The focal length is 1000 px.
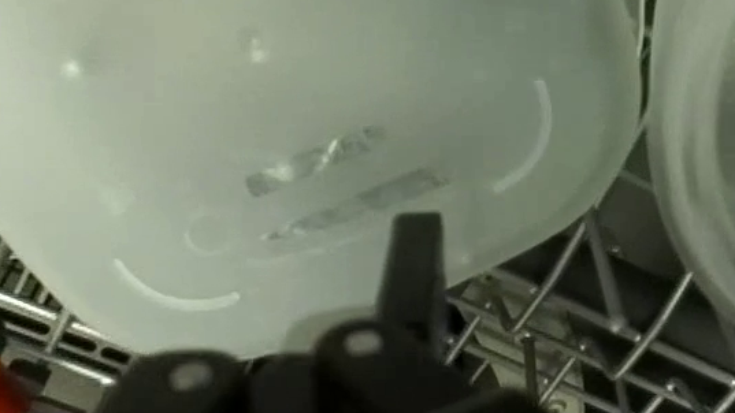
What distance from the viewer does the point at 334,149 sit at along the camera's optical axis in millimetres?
205

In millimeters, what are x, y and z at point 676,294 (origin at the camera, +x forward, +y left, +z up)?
(314, -99, -29)

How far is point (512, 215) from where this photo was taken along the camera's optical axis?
0.206m

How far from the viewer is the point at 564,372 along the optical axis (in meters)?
0.330

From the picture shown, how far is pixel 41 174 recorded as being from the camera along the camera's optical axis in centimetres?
21.6

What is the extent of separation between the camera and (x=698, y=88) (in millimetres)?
163

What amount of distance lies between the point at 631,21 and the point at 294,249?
84 millimetres

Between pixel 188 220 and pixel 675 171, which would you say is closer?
pixel 675 171

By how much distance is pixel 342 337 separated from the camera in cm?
12.0

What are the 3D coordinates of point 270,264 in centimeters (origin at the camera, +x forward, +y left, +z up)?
(21.6, 2.0, -1.2)

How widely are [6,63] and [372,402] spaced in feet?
0.427

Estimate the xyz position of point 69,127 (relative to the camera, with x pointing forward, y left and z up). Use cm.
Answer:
(21.1, 5.9, 1.6)

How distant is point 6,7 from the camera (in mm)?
201

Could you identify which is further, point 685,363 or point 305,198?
point 685,363

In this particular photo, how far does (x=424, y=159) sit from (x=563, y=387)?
15.3 cm

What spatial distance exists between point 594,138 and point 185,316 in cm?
9.5

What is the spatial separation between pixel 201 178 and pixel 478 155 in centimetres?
5.7

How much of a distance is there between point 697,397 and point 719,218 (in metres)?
0.198

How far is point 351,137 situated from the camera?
204mm

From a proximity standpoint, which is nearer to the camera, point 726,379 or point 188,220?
point 188,220

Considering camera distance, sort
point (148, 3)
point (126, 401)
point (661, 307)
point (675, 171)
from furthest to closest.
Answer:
point (661, 307), point (148, 3), point (675, 171), point (126, 401)

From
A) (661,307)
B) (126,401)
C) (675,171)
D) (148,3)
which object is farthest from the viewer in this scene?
(661,307)

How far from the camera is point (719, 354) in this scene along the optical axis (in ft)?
1.084
